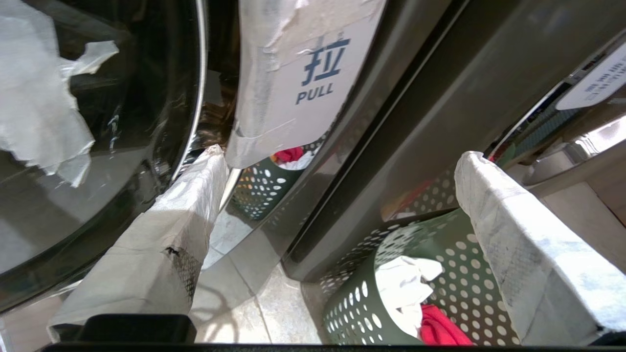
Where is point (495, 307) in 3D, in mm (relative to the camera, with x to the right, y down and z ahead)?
(305, 211, 514)

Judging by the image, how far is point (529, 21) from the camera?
18.0cm

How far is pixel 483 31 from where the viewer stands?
0.184 metres

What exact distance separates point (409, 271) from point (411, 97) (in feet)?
1.414

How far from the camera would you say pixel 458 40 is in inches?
7.68

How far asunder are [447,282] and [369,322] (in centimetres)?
26.1

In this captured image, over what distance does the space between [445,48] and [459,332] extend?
21.47 inches

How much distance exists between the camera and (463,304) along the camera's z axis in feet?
1.845

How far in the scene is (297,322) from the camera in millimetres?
607

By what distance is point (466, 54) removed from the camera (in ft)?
0.643

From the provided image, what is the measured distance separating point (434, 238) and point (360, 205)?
0.965 feet

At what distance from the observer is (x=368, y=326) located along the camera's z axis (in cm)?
39.4

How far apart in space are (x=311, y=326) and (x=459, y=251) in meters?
0.301

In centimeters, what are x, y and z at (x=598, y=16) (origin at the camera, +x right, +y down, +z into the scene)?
(16.9, -9.3, 18.3)

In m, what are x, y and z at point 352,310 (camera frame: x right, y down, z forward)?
(0.059, 0.174, 0.423)

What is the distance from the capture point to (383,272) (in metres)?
0.584

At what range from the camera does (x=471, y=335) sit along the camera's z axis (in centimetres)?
56.2
